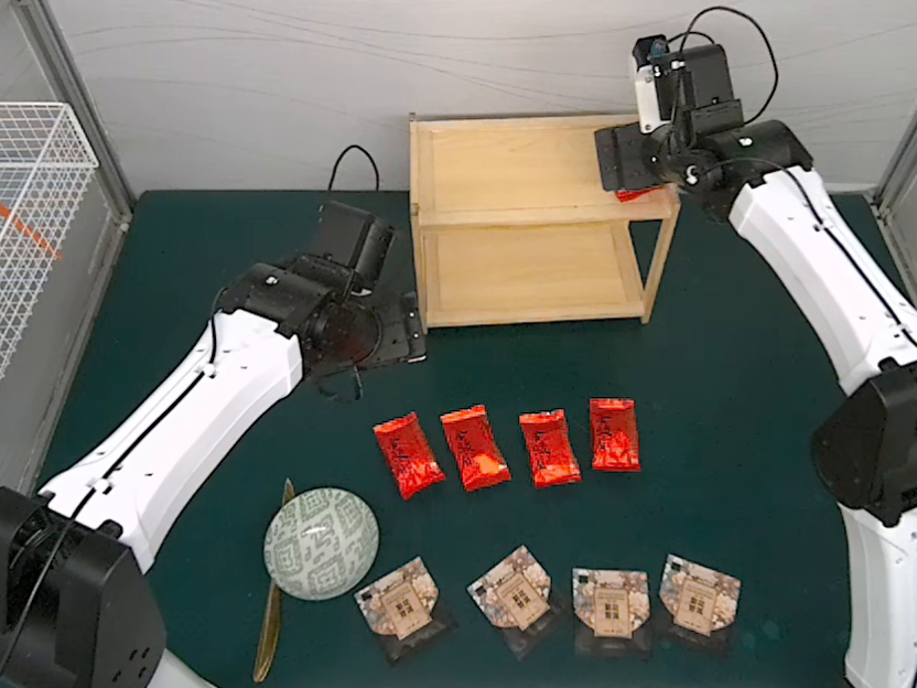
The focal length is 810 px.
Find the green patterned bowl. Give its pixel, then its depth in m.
(320, 545), 0.883 m
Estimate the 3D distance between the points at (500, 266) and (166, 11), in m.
0.54
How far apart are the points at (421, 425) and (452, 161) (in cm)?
32.3
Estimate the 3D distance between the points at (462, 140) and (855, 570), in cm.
63.7
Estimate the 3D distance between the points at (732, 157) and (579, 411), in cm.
44.5
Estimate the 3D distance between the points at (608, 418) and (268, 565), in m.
0.42
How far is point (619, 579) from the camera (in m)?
0.87
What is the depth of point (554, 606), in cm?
84.8
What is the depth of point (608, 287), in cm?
110.6
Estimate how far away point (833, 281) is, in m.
0.59
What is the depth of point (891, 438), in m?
0.54
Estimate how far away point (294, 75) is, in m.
1.09
